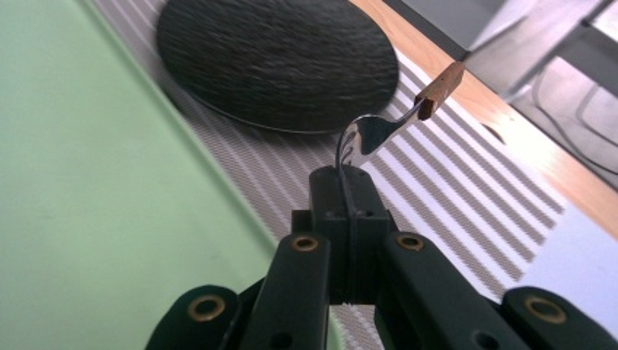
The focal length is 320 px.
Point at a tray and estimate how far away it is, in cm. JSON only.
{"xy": [88, 181], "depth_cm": 18.8}
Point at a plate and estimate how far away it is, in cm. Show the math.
Location: (277, 61)
Edge pixels: (166, 67), (398, 67)
Apparent size = 398 - 166 = 232 px
Physical size ≈ 19.8 cm
Distance = focal length × physical size / apparent size = 320 × 19.8 / 232 = 27.3 cm
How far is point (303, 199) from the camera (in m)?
0.21
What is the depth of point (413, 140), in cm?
27.0
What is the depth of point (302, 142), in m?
0.24
